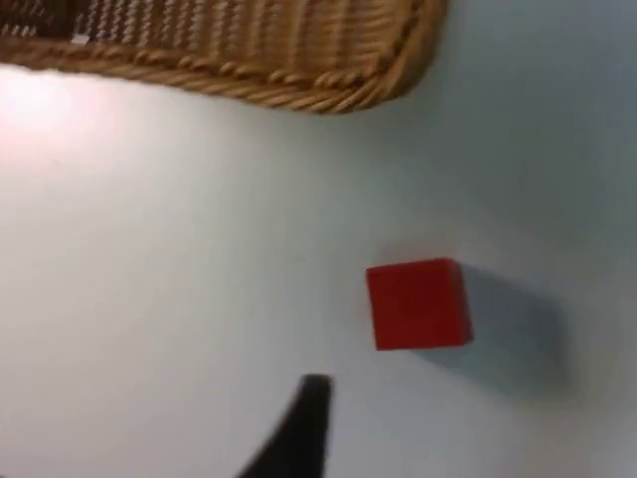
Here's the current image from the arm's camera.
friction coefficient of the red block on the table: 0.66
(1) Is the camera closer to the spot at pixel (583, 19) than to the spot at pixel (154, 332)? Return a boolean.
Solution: true
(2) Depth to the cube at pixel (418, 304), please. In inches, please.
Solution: It's roughly 13.5 inches from the lens.
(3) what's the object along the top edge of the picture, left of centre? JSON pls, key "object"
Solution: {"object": "wicker basket"}
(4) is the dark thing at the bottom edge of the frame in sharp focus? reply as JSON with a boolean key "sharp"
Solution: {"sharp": false}
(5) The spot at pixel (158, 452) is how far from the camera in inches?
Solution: I'd estimate 18.0 inches.
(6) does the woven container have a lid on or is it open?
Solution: open, no lid on
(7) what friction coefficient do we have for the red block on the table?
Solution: The red block's friction coefficient on the table is 0.66.
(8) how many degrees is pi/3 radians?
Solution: Pi/3 radians is 60 degrees.
